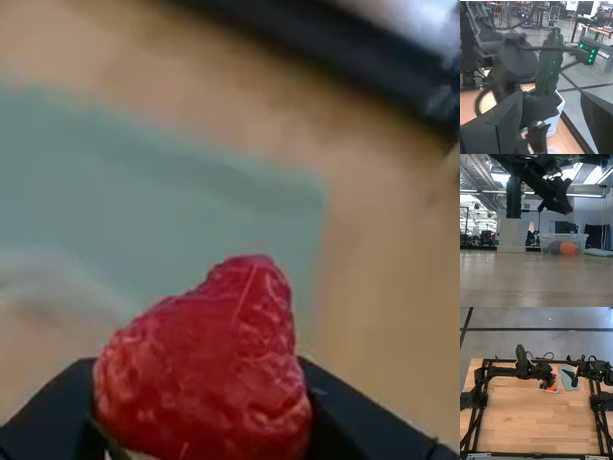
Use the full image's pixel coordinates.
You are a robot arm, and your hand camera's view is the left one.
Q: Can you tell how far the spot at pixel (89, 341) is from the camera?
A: 30.4 centimetres
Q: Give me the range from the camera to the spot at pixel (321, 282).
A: 36.3 centimetres
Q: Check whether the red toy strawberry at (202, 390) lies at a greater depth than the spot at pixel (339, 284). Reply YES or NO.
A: NO
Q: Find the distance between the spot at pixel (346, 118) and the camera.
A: 47.0 centimetres
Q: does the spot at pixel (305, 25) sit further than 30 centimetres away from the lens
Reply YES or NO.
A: YES
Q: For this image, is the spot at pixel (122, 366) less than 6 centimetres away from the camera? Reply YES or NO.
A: NO
